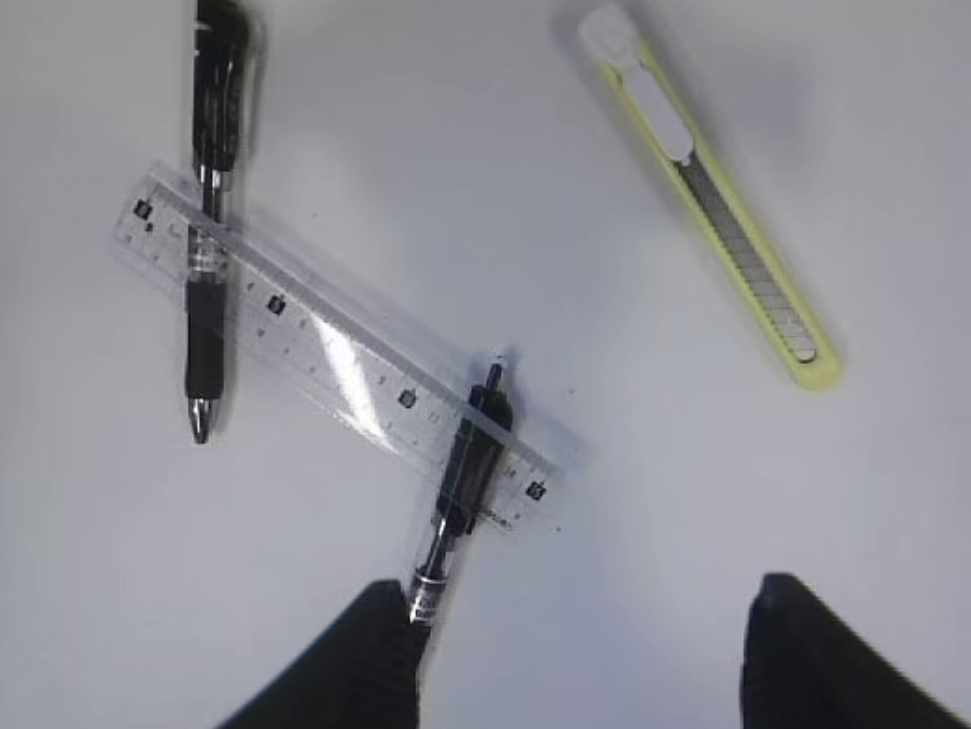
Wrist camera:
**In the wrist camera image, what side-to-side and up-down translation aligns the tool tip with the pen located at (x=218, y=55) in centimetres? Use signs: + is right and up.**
[-10.1, 5.7]

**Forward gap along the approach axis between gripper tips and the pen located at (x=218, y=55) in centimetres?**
19.7

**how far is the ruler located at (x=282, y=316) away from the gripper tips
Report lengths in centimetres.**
19.8

